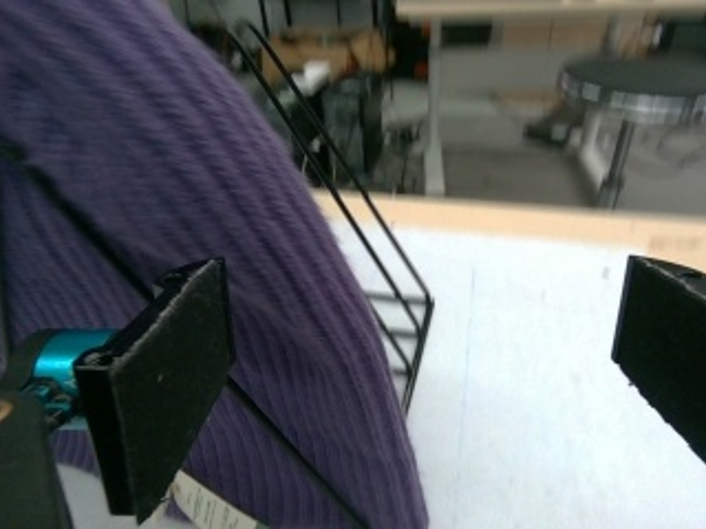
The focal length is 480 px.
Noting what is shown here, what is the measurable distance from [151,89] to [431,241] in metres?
0.299

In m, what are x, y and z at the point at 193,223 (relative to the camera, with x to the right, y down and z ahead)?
(-0.041, -0.010, 0.124)

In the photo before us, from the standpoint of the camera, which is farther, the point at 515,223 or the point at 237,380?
the point at 515,223

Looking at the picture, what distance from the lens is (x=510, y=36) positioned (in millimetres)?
2174

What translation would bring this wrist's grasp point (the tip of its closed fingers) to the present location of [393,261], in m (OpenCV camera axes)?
(0.019, -0.011, 0.264)

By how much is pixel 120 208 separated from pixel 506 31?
7.927 feet

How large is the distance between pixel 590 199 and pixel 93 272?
5.672 ft

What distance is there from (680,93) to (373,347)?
937 mm

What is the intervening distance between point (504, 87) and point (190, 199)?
5.758 ft

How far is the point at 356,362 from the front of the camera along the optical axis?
14.4 cm

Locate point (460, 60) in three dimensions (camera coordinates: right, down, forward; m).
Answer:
(0.369, -0.702, 1.630)

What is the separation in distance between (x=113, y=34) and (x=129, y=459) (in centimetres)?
9.2

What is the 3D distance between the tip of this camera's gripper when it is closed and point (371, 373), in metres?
0.045

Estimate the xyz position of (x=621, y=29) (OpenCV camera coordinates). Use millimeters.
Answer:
(855, -749, 1482)

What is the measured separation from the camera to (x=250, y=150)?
0.122m

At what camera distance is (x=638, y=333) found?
91 mm

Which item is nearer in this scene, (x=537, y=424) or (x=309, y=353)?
(x=309, y=353)

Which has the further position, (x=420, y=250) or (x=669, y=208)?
(x=669, y=208)

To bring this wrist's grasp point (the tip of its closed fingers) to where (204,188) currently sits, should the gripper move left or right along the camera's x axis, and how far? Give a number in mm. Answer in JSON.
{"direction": "left", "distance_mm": 50}

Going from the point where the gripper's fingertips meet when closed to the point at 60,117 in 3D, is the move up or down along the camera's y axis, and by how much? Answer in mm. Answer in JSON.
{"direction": "up", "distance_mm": 45}

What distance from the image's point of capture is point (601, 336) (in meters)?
0.292

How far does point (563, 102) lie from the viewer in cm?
221.6

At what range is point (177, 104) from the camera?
114 millimetres

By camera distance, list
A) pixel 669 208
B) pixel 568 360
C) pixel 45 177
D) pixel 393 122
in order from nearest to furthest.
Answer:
pixel 45 177
pixel 568 360
pixel 669 208
pixel 393 122

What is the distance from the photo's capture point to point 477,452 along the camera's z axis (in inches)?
9.41

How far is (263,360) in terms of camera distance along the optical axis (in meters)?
0.167

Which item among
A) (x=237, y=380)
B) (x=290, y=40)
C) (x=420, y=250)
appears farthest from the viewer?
(x=290, y=40)
